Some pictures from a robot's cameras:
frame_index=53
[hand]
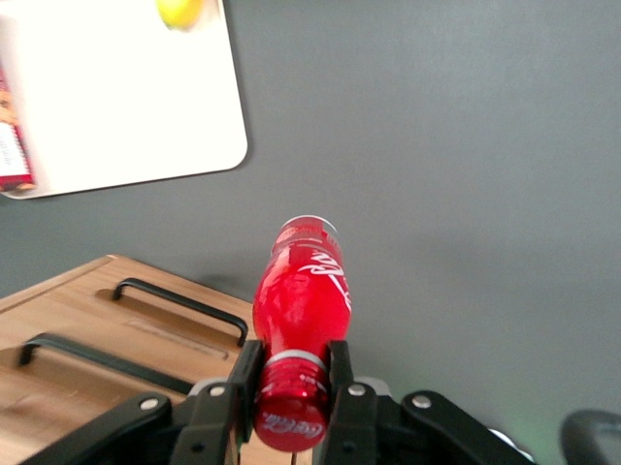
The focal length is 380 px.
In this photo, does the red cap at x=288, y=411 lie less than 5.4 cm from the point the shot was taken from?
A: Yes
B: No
B
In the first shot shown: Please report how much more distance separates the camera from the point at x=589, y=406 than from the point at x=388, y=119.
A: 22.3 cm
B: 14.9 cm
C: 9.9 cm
C
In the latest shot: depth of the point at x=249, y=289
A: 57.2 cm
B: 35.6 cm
A
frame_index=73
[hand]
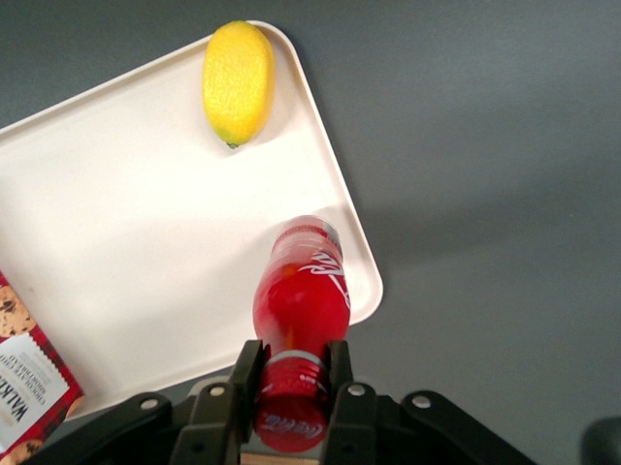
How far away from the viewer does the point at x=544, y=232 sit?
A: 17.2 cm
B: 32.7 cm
B
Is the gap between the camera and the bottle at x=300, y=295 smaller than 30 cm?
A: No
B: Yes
B
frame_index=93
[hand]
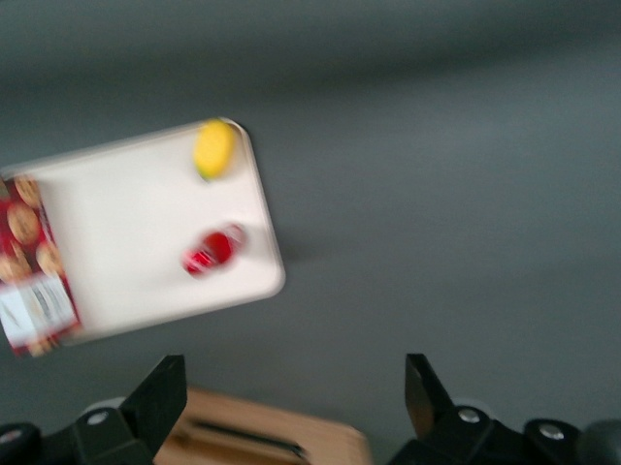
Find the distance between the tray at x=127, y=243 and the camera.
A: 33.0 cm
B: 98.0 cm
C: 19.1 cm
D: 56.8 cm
D
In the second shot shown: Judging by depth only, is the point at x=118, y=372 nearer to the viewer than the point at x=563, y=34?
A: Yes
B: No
B
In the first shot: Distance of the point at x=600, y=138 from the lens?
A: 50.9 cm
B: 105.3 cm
A
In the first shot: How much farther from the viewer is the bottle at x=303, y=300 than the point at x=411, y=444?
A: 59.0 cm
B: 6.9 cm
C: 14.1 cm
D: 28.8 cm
B
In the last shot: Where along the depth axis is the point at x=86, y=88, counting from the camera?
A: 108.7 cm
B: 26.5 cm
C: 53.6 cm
C
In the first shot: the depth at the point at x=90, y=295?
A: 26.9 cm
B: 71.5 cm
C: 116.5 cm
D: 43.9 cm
D
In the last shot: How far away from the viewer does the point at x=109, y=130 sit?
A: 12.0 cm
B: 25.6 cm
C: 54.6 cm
C
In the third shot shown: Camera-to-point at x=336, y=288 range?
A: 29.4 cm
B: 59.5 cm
B
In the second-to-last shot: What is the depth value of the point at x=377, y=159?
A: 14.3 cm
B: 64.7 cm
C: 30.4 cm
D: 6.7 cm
C
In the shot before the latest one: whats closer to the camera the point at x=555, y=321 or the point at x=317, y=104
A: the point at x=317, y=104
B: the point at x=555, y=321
A
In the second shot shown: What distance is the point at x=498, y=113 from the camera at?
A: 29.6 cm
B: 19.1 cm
A
